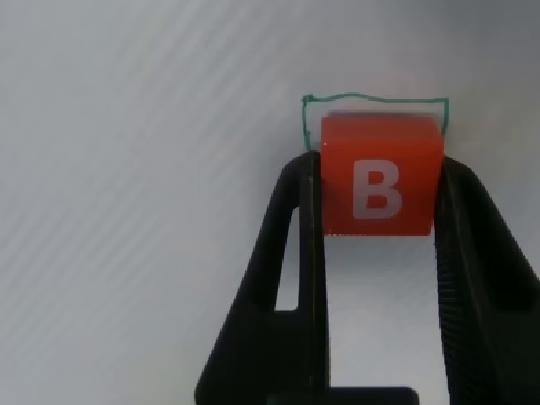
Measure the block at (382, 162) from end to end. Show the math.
True span ≈ 3.2 cm
Edges: (382, 116), (382, 234)
Span in the image = 234 - 116 = 118 px
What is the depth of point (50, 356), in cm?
18.1
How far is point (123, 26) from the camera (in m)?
0.110
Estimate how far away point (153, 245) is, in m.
0.149
